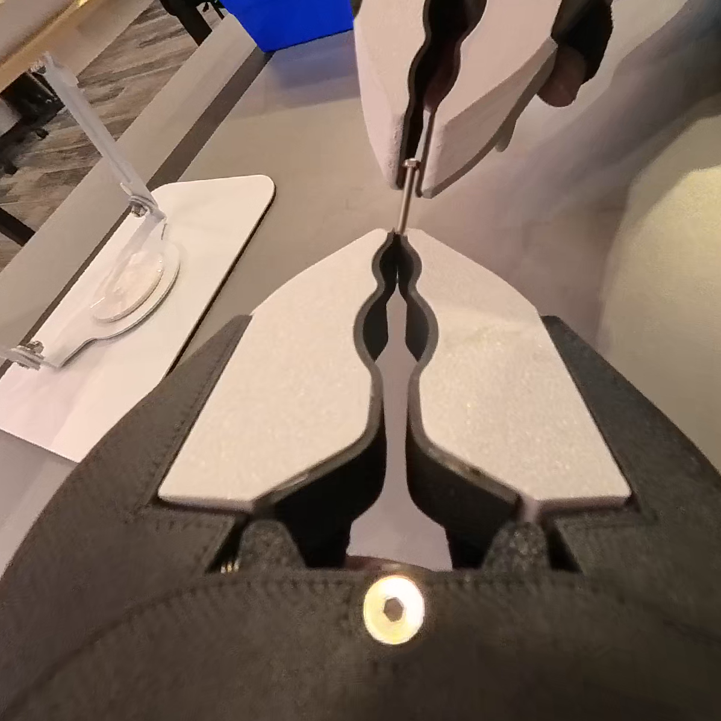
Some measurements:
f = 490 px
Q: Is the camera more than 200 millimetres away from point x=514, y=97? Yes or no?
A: No.
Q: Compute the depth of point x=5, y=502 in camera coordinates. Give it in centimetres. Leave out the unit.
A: 32
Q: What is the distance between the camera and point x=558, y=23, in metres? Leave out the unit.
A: 0.12
